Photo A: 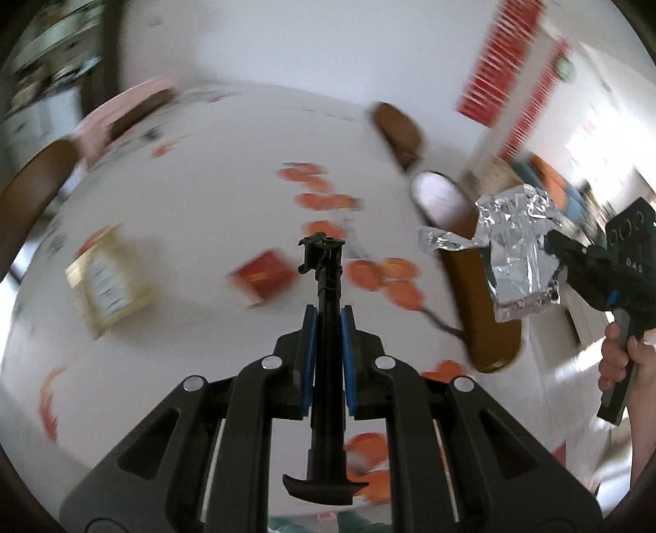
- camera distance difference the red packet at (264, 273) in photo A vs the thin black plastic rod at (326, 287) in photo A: 16 centimetres.
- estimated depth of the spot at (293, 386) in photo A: 7 centimetres.
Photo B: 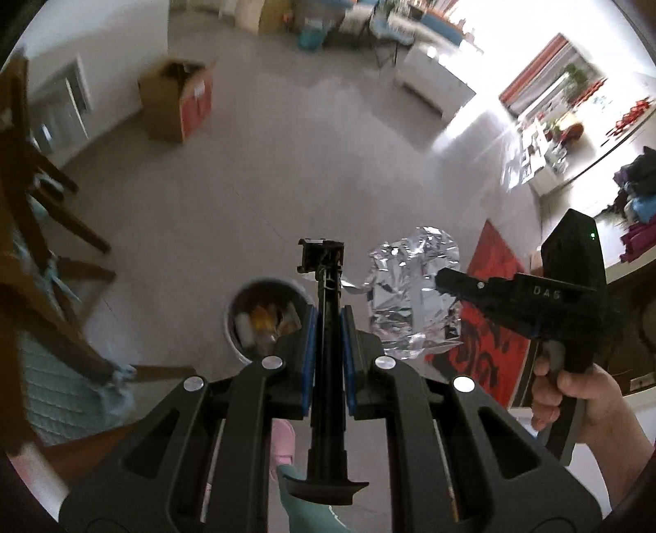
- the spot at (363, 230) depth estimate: 110 centimetres.
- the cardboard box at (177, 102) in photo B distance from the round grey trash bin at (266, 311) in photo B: 89 centimetres.
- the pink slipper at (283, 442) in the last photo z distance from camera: 64 centimetres.
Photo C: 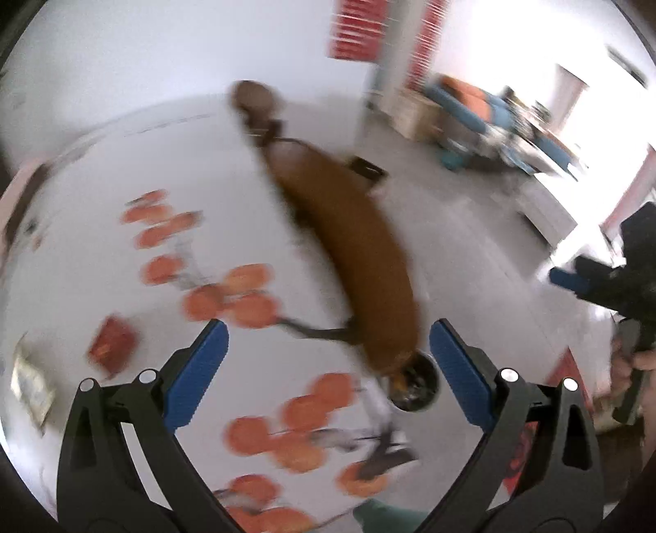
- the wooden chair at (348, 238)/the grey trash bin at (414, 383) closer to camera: The wooden chair.
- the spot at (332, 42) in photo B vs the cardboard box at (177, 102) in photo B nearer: The cardboard box at (177, 102) in photo B.
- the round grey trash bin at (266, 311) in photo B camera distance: 66 centimetres.
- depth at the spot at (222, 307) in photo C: 29 centimetres.
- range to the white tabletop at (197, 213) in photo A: 36 centimetres.
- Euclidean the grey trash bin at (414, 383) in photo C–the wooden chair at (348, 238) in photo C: 73 centimetres.
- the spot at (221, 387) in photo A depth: 7 centimetres.
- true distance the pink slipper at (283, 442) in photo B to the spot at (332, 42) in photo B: 276 centimetres.
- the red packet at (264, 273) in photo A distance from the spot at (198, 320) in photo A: 10 centimetres.
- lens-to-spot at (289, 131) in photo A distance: 63 centimetres.
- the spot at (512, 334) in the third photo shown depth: 116 centimetres.
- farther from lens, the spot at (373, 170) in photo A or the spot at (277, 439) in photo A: The spot at (373, 170) in photo A.
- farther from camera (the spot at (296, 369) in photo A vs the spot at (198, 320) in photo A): The spot at (198, 320) in photo A.
